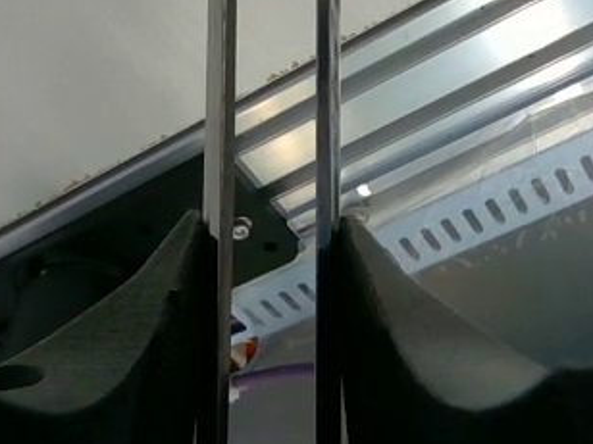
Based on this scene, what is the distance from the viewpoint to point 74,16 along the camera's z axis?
269mm

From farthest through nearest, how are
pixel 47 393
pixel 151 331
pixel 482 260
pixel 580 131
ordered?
1. pixel 482 260
2. pixel 580 131
3. pixel 151 331
4. pixel 47 393

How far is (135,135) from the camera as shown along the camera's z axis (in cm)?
31.0

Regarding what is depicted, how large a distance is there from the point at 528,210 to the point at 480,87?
7.8 centimetres

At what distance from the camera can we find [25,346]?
310 mm

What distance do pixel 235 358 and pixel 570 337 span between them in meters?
0.18

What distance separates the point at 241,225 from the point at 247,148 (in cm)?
4.3

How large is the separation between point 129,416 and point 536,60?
264 mm

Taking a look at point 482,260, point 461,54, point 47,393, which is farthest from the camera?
point 482,260

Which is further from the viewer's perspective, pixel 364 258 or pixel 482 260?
pixel 482 260

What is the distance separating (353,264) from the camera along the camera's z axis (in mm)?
116

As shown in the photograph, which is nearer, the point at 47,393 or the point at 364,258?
the point at 47,393

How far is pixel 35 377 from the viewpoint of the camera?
73 mm

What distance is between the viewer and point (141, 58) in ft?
0.93

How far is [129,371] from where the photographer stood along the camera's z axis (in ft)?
0.25

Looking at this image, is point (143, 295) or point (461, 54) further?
point (461, 54)

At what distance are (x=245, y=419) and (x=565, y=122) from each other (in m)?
0.26

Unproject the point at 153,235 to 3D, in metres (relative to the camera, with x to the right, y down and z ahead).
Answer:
(-0.064, 0.006, 0.342)

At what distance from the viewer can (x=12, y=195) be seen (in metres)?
0.33

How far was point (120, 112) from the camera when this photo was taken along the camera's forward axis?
0.30 meters

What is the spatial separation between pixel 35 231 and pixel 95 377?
29.0cm

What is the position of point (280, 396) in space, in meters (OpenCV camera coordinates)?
(-0.009, 0.099, 0.443)

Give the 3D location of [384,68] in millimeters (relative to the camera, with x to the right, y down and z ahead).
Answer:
(34, -60, 291)
